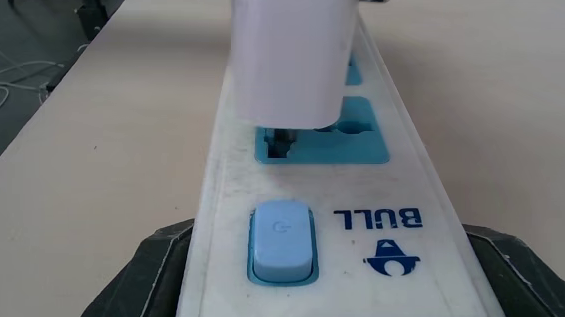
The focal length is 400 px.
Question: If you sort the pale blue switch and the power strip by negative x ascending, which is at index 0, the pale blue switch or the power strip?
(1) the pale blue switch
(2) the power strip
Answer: (2) the power strip

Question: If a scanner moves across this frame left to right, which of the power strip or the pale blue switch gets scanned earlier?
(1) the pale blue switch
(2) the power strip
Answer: (1) the pale blue switch

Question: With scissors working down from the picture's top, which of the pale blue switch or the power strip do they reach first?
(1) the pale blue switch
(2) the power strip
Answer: (1) the pale blue switch

